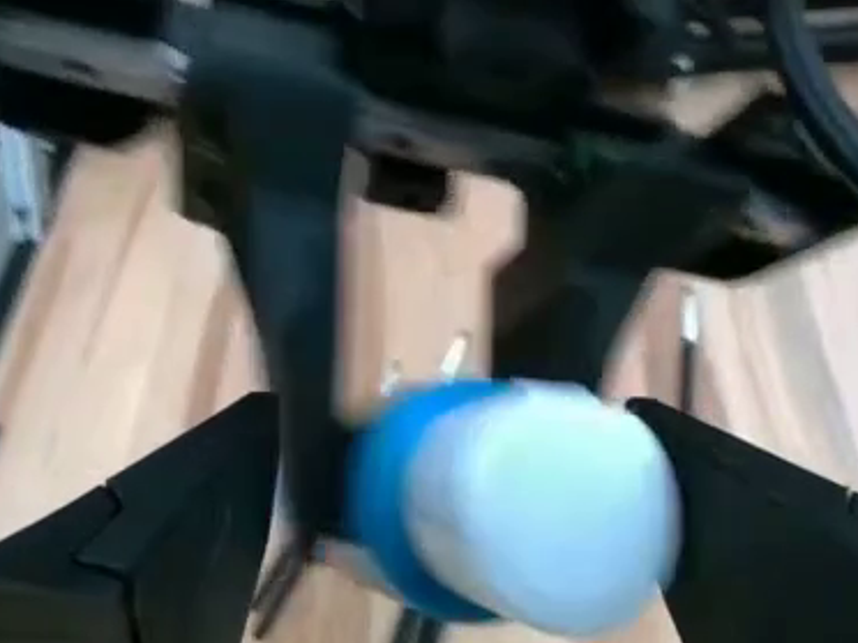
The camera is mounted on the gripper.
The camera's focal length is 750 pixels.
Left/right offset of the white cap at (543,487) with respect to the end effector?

right: 7 millimeters

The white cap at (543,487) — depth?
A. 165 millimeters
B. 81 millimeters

B

